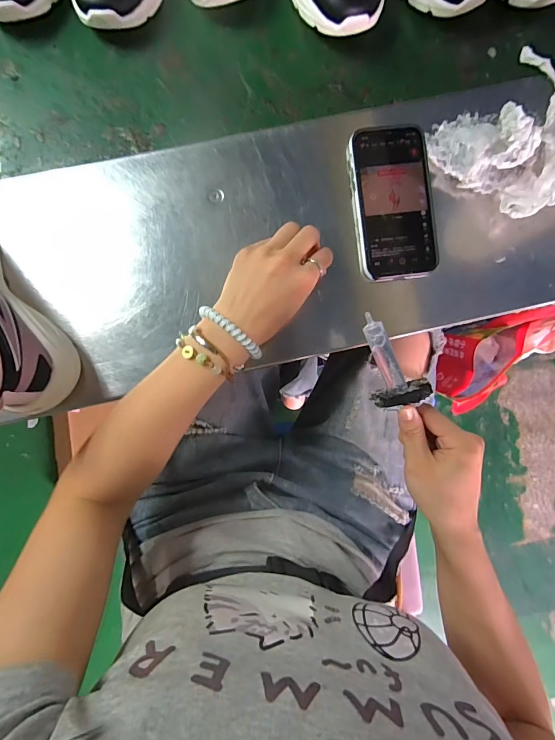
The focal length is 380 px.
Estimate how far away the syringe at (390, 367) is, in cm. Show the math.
Opposite edges: (365, 314), (431, 395)
True span parallel to the image plane ≈ 8.8 cm
Span in pixels = sqrt((431 - 365)^2 + (395 - 314)^2) = 104 px
Depth = focal length * true span / span in pixels = 380 * 8.8 / 104 = 32.2 cm
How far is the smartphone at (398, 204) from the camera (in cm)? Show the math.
Opposite edges: (385, 126), (402, 279)
True span parallel to the image plane ≈ 15.5 cm
Span in pixels = sqrt((402 - 385)^2 + (279 - 126)^2) = 154 px
Depth = focal length * true span / span in pixels = 380 * 15.5 / 154 = 38.2 cm
